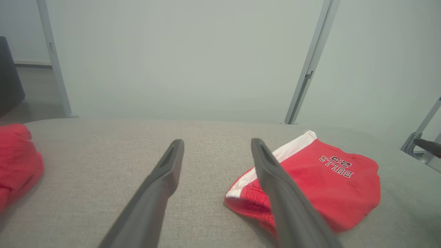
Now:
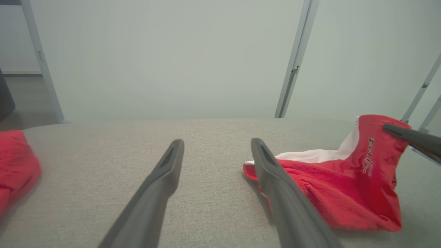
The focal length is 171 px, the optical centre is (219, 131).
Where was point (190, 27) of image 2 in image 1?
[204, 26]
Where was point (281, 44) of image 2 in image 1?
[296, 47]
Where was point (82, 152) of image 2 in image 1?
[87, 151]
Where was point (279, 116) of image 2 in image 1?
[289, 122]
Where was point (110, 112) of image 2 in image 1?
[118, 108]
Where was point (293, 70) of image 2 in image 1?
[306, 75]
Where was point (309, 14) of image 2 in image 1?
[327, 18]
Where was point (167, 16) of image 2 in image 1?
[182, 13]
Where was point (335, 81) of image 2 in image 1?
[349, 88]
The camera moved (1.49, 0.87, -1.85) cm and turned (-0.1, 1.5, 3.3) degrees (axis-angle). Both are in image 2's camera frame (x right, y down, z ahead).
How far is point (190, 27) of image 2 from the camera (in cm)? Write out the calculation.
In image 1: (204, 26)
Lens distortion: small
Without the rotation = (204, 26) rotated by (0.1, -1.5, -3.3) degrees = (193, 26)
Parallax in x = 193 − 190 = 3 px, too small to triangulate
Depth by eye ≈ 61.2 cm
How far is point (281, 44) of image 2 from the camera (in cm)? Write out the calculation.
In image 1: (296, 47)
Lens distortion: small
Without the rotation = (296, 47) rotated by (0.1, -1.5, -3.3) degrees = (286, 43)
Parallax in x = 286 − 281 = 5 px, too small to triangulate
Depth by eye ≈ 71.8 cm
